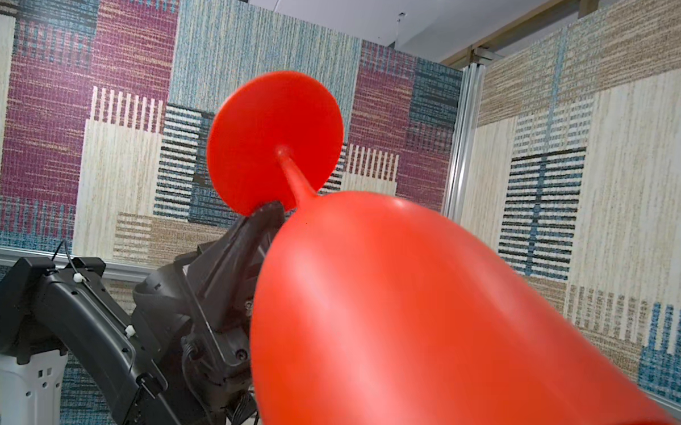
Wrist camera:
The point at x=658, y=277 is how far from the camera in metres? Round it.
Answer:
0.60 metres
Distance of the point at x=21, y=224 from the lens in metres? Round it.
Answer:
0.64 metres
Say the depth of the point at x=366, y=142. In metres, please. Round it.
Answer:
0.91 metres
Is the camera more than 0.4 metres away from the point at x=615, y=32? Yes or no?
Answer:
Yes
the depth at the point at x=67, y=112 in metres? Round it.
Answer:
0.67 metres
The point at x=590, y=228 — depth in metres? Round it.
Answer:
0.69 metres
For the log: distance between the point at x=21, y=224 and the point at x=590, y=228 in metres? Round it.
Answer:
1.00 metres
